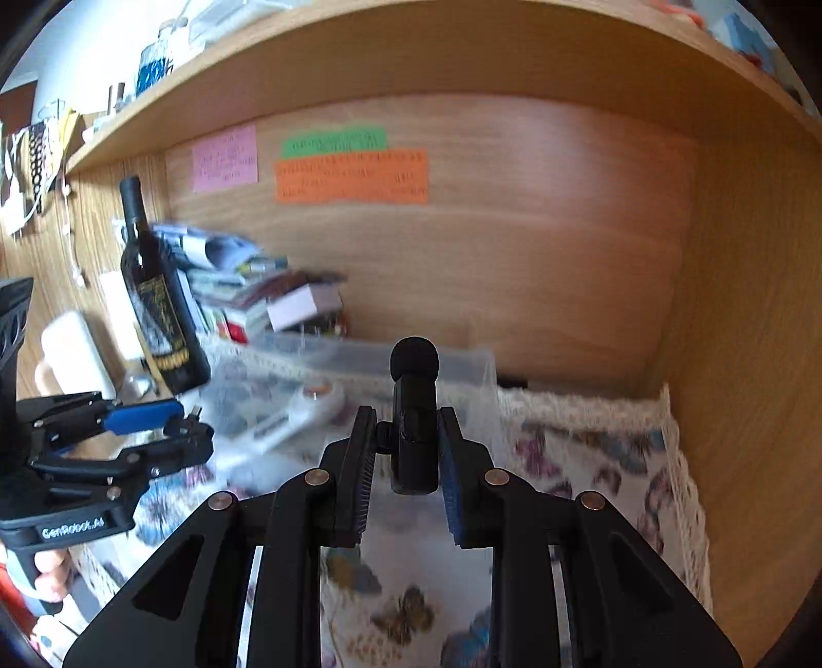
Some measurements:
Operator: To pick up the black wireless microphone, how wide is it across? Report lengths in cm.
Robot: Approx. 1.6 centimetres.
